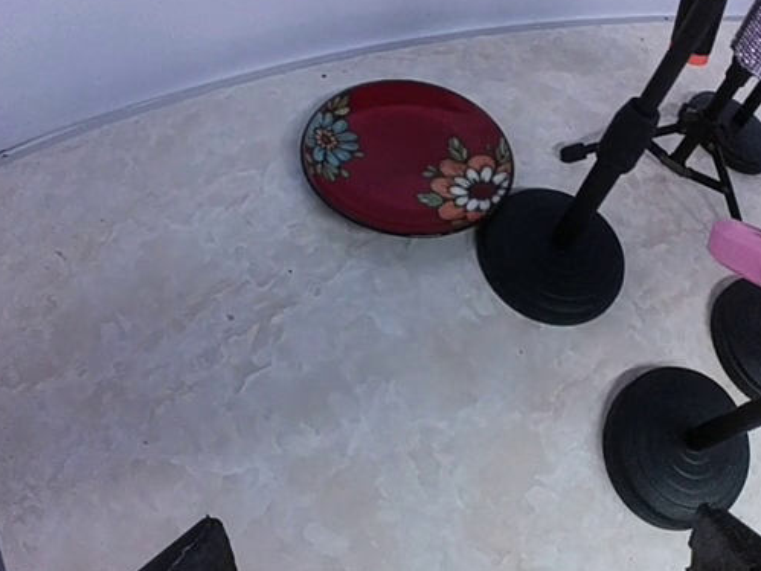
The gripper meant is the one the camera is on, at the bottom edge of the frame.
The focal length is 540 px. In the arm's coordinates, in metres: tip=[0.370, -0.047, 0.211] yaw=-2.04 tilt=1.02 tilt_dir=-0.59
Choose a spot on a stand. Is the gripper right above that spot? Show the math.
Stand: at (676, 441)
Where the gripper would land: (393, 570)
Offset right in the picture ≈ 0.175 m
Offset up in the picture ≈ 0.070 m
Picture right, in the arm's axes = (cos(yaw), sin(yaw)) = (cos(-2.04), sin(-2.04)) = (-0.452, -0.892)
Picture up, in the arm's axes = (-sin(yaw), cos(yaw)) = (0.892, -0.452)
Move = offset right · picture right + offset up · picture up = 0.175 · (-0.452, -0.892) + 0.070 · (0.892, -0.452) = (-0.017, -0.188) m
New position = tip + move = (0.370, -0.047) + (-0.017, -0.188) = (0.353, -0.235) m
Distance to move = √((-0.017)² + (-0.188)²) = 0.189 m
Lined up (within 0.02 m)? 0.189 ≥ 0.02, so no
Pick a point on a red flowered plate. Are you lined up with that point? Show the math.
Red flowered plate: at (404, 159)
Where the gripper would land: (393, 570)
Offset right in the picture ≈ -0.002 m
Offset up in the picture ≈ 0.283 m
Picture right, in the arm's axes = (cos(yaw), sin(yaw)) = (cos(-2.04), sin(-2.04)) = (-0.452, -0.892)
Picture up, in the arm's axes = (-sin(yaw), cos(yaw)) = (0.892, -0.452)
Move = offset right · picture right + offset up · picture up = -0.002 · (-0.452, -0.892) + 0.283 · (0.892, -0.452) = (0.253, -0.126) m
New position = tip + move = (0.370, -0.047) + (0.253, -0.126) = (0.623, -0.173) m
Distance to move = √(0.253² + (-0.126)²) = 0.283 m
Lined up (within 0.02 m)? 0.283 ≥ 0.02, so no
